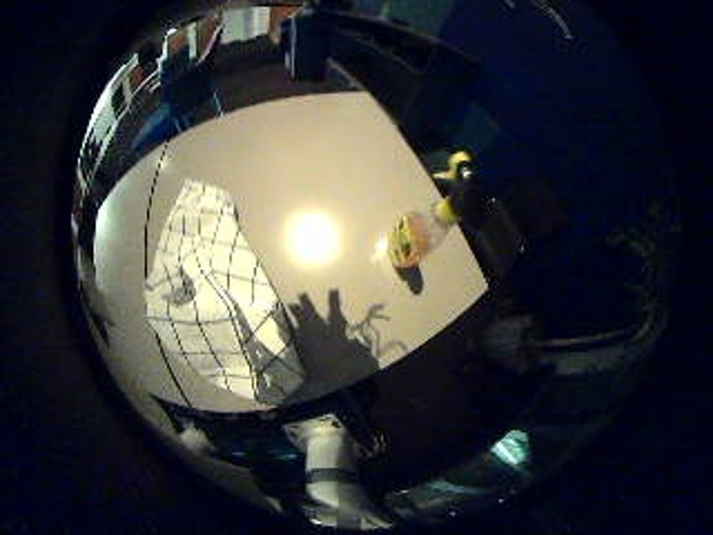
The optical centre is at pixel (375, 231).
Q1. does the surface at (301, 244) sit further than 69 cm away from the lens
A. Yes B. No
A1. B

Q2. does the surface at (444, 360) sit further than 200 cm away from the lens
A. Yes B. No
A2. B

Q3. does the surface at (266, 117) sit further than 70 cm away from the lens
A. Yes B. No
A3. B

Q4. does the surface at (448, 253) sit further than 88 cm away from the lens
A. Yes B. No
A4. B

